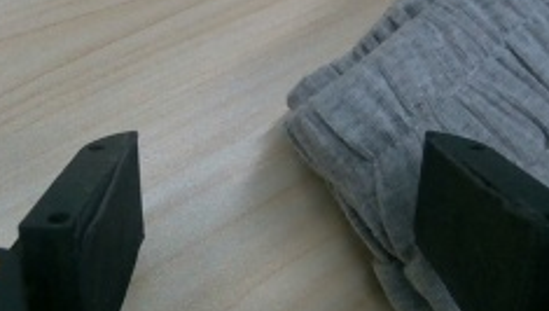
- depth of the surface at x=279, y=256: 14.2 cm
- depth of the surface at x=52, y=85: 14.2 cm
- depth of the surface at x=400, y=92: 13.0 cm
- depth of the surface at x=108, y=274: 8.2 cm
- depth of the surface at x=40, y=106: 13.9 cm
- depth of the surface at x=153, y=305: 13.0 cm
